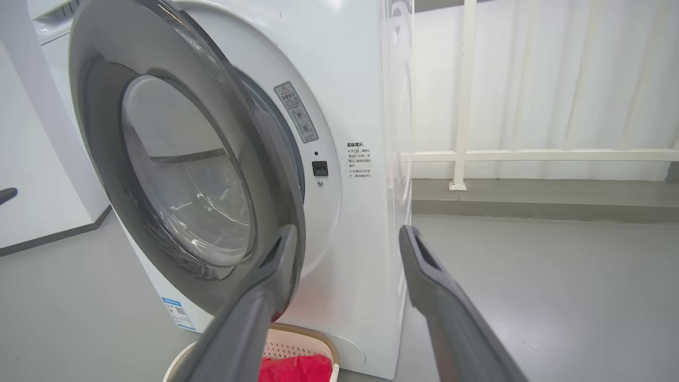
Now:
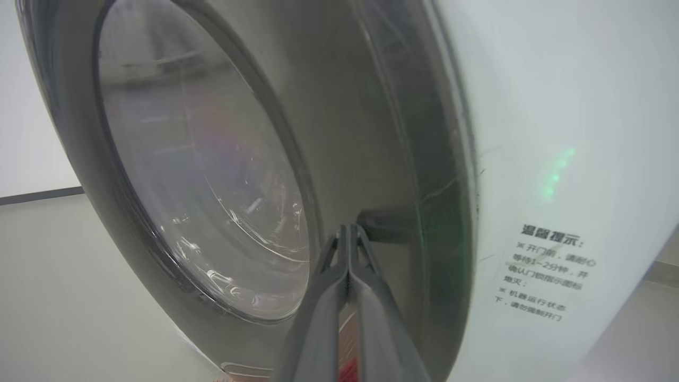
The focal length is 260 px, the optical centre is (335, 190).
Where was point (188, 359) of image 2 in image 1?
[178, 342]
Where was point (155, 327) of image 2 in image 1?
[140, 330]
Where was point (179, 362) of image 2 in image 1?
[171, 346]
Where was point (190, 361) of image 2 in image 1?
[180, 342]
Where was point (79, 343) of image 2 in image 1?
[70, 360]
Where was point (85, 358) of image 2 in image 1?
[80, 368]
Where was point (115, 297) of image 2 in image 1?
[93, 321]
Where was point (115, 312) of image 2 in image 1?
[97, 331]
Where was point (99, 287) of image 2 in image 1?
[74, 318]
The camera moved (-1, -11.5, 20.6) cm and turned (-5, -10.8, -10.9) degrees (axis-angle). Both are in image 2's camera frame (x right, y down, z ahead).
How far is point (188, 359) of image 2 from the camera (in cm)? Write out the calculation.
In image 1: (178, 342)
Lens distortion: small
Corrected for the turn = (178, 342) rotated by (5, 10.8, 10.9) degrees = (223, 277)
Disparity in y = 277 - 359 = -82 px
Pixels from centre = 277 - 190 = 87 px
Depth = (focal length * move down - pixels from centre * move ahead) / disparity = (260 * (-11.5) - 87 * 20.6) / (-82) = (-2990 - 1792.2) / (-82) = -4782.2 / (-82) = 58.3 cm
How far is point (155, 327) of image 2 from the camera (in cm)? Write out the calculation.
In image 1: (140, 330)
Lens distortion: small
Corrected for the turn = (140, 330) rotated by (5, 10.8, 10.9) degrees = (196, 259)
Disparity in y = 259 - 327 = -68 px
Pixels from centre = 259 - 190 = 69 px
Depth = (focal length * move down - pixels from centre * move ahead) / disparity = (260 * (-11.5) - 69 * 20.6) / (-68) = (-2990 - 1421.4) / (-68) = -4411.4 / (-68) = 64.9 cm
